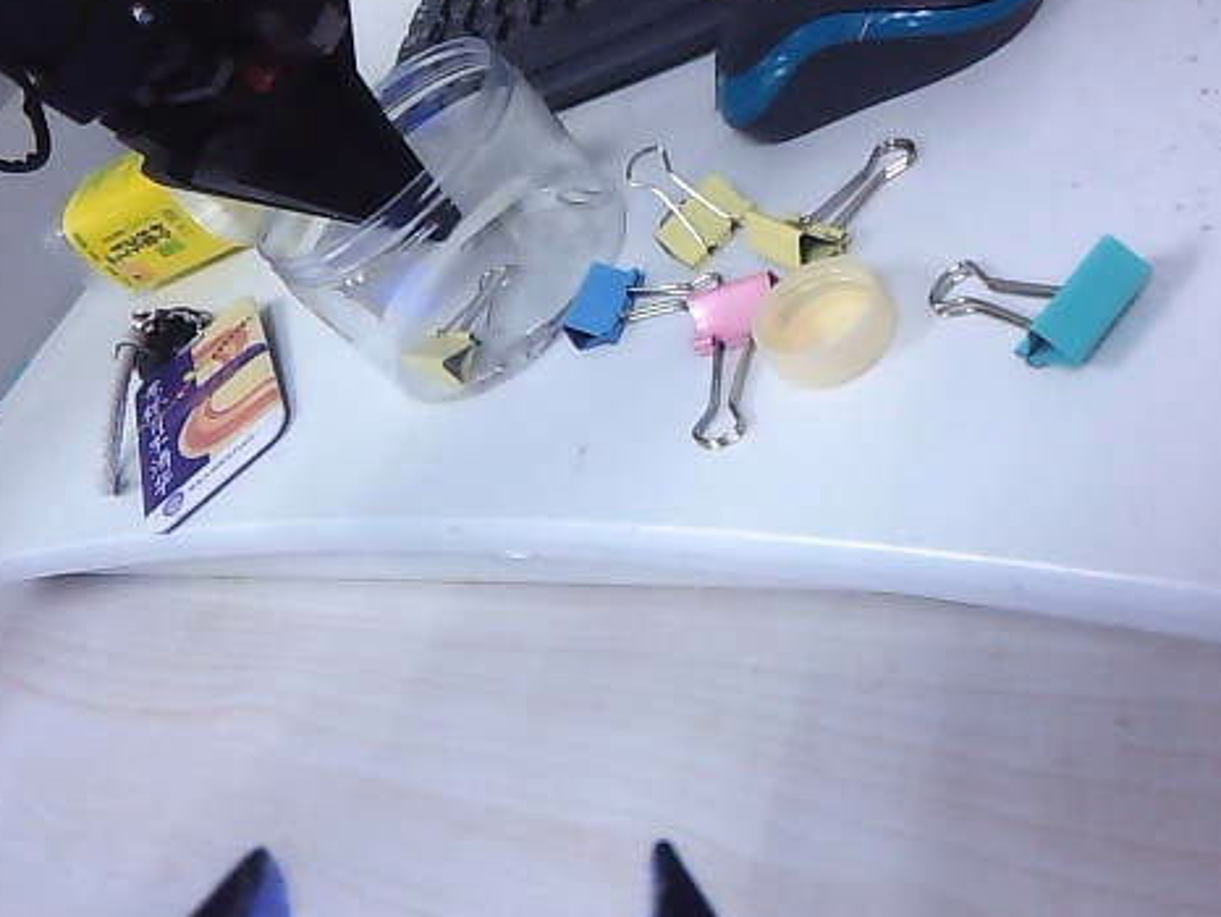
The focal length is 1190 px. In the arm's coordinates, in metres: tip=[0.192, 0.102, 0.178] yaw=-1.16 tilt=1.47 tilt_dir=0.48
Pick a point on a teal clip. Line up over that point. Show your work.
Teal clip: pixel (1080, 302)
Where the gripper would land: below the picture
Error right in the picture ≈ 0.062 m
Error up in the picture ≈ 0.147 m
Picture right, in the arm's axes = (cos(yaw), sin(yaw)) = (cos(-1.16), sin(-1.16)) = (0.399, -0.917)
Picture up, in the arm's axes = (-sin(yaw), cos(yaw)) = (0.917, 0.399)
Move = error right · picture right + error up · picture up = 0.062 · (0.399, -0.917) + 0.147 · (0.917, 0.399) = (0.160, 0.002) m
New position = tip + move = (0.192, 0.102) + (0.160, 0.002) = (0.352, 0.104) m
Length of the move = √(0.160² + 0.002²) = 0.160 m
Lined up already (within 0.02 m)? 0.160 ≥ 0.02, so no
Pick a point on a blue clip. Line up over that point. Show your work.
Blue clip: pixel (606, 302)
Where the gripper would land: below the picture
Error right in the picture ≈ -0.051 m
Error up in the picture ≈ 0.239 m
Picture right, in the arm's axes = (cos(yaw), sin(yaw)) = (cos(-1.16), sin(-1.16)) = (0.399, -0.917)
Picture up, in the arm's axes = (-sin(yaw), cos(yaw)) = (0.917, 0.399)
Move = error right · picture right + error up · picture up = -0.051 · (0.399, -0.917) + 0.239 · (0.917, 0.399) = (0.199, 0.142) m
New position = tip + move = (0.192, 0.102) + (0.199, 0.142) = (0.391, 0.244) m
Length of the move = √(0.199² + 0.142²) = 0.244 m
Lined up already (within 0.02 m)? 0.244 ≥ 0.02, so no
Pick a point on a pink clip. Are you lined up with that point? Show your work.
Pink clip: pixel (727, 318)
Where the gripper would land: below the picture
Error right in the picture ≈ -0.014 m
Error up in the picture ≈ 0.205 m
Picture right, in the arm's axes = (cos(yaw), sin(yaw)) = (cos(-1.16), sin(-1.16)) = (0.399, -0.917)
Picture up, in the arm's axes = (-sin(yaw), cos(yaw)) = (0.917, 0.399)
Move = error right · picture right + error up · picture up = -0.014 · (0.399, -0.917) + 0.205 · (0.917, 0.399) = (0.182, 0.095) m
New position = tip + move = (0.192, 0.102) + (0.182, 0.095) = (0.374, 0.197) m
Length of the move = √(0.182² + 0.095²) = 0.205 m
Lined up (within 0.02 m)? 0.205 ≥ 0.02, so no
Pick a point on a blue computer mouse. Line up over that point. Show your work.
Blue computer mouse: pixel (884, 22)
Where the gripper would land: below the picture
Error right in the picture ≈ 0.052 m
Error up in the picture ≈ 0.263 m
Picture right, in the arm's axes = (cos(yaw), sin(yaw)) = (cos(-1.16), sin(-1.16)) = (0.399, -0.917)
Picture up, in the arm's axes = (-sin(yaw), cos(yaw)) = (0.917, 0.399)
Move = error right · picture right + error up · picture up = 0.052 · (0.399, -0.917) + 0.263 · (0.917, 0.399) = (0.262, 0.057) m
New position = tip + move = (0.192, 0.102) + (0.262, 0.057) = (0.454, 0.159) m
Length of the move = √(0.262² + 0.057²) = 0.268 m
Lined up already (within 0.02 m)? 0.268 ≥ 0.02, so no
